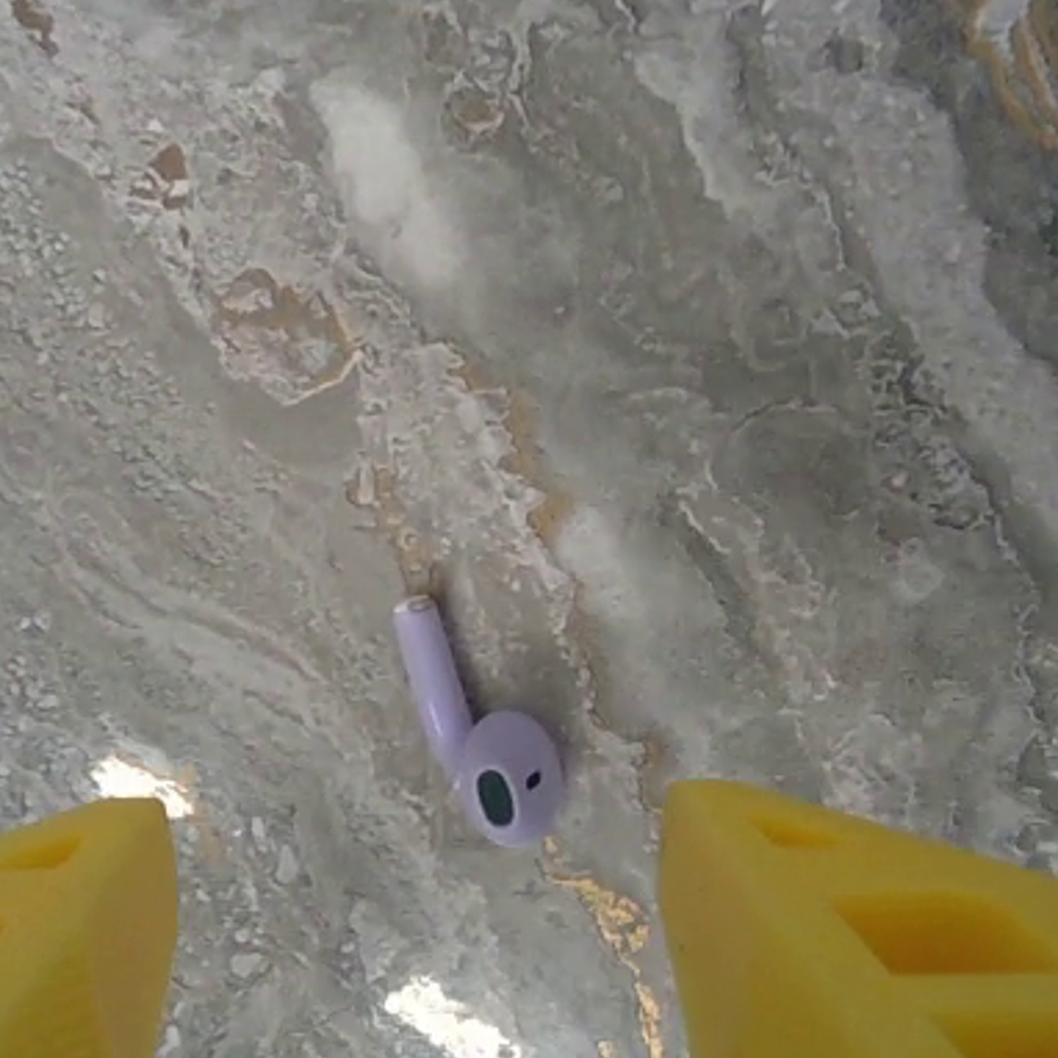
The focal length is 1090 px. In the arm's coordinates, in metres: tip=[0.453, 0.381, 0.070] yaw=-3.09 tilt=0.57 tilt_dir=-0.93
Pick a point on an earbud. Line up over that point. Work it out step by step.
Earbud: at (499, 757)
Going straight down, the gripper lands at: (527, 725)
Error right in the picture ~ -0.003 m
Error up in the picture ~ -0.003 m
Picture right, in the arm's axes = (cos(yaw), sin(yaw)) = (cos(-3.09), sin(-3.09)) = (-0.999, -0.052)
Picture up, in the arm's axes = (-sin(yaw), cos(yaw)) = (0.052, -0.999)
Move = error right * picture right + error up * picture up = -0.003 * (-0.999, -0.052) + (-0.003) * (0.052, -0.999) = (0.003, 0.003) m
Target = tip + move = (0.453, 0.381) + (0.003, 0.003) = (0.456, 0.384) m
Distance to move = sqrt(0.003**2 + 0.003**2) = 0.004 m
Lined up before moving (within 0.02 m)? 0.004 < 0.02, so yes
